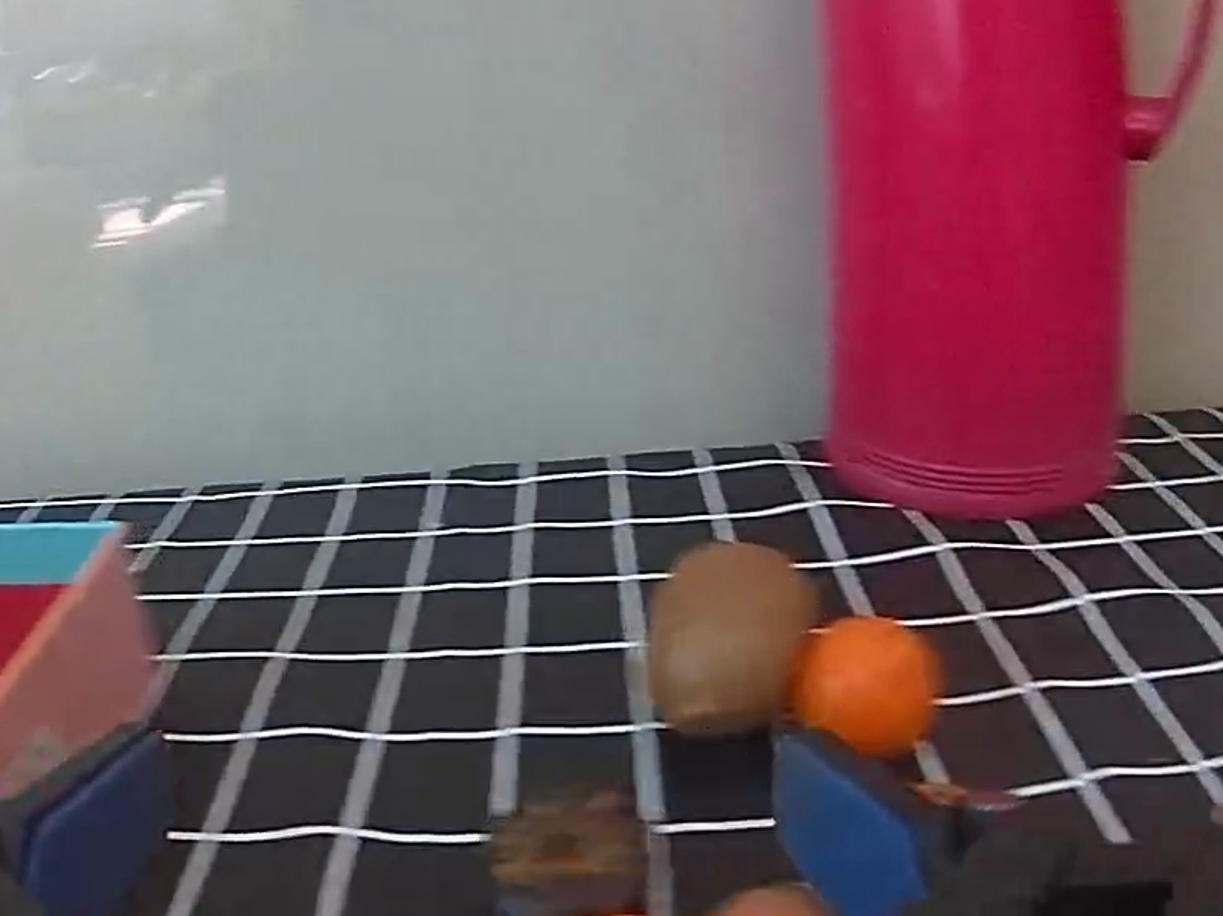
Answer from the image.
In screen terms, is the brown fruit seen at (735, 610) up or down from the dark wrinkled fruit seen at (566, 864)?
up
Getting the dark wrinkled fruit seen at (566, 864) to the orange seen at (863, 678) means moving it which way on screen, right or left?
right
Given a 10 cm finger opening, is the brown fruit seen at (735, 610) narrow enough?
yes
